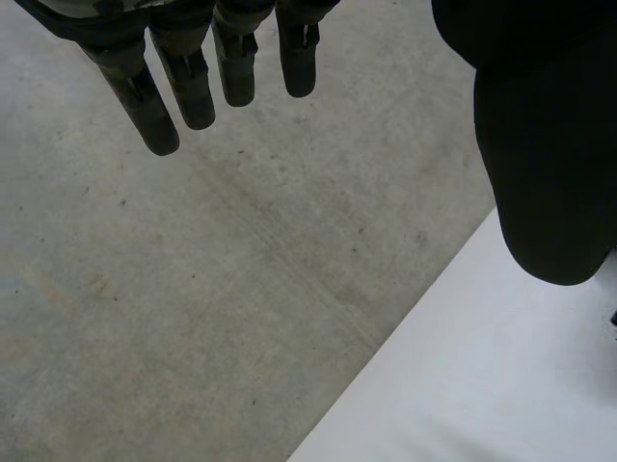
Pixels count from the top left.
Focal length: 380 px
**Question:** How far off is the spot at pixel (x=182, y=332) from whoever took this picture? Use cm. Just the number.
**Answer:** 60.8

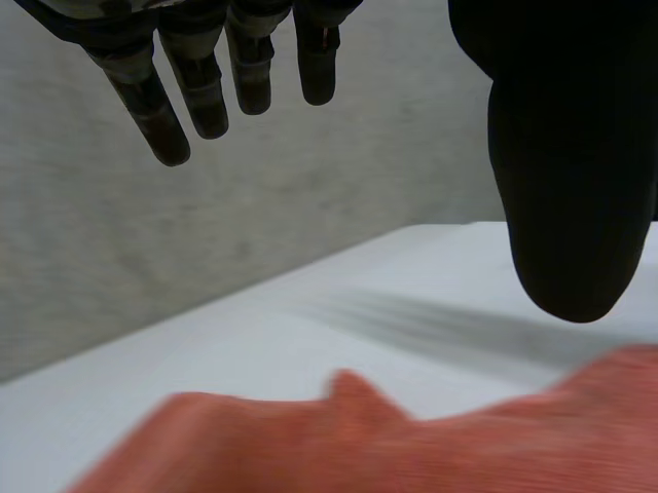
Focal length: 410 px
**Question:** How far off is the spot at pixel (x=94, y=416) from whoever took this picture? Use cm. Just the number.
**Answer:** 39.1

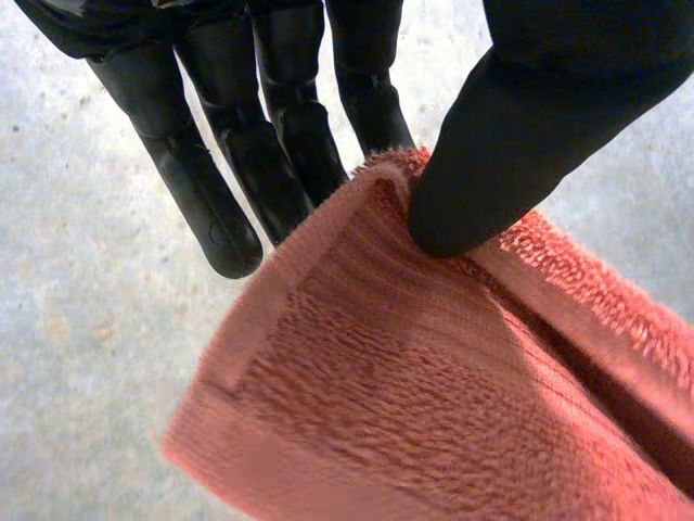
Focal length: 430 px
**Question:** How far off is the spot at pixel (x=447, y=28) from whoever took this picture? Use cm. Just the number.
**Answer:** 101.0

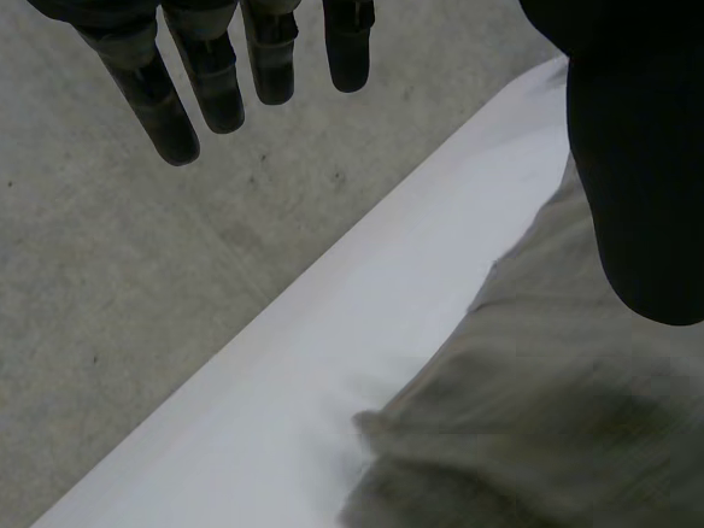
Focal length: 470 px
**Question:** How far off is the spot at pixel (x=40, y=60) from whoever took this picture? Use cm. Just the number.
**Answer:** 57.4

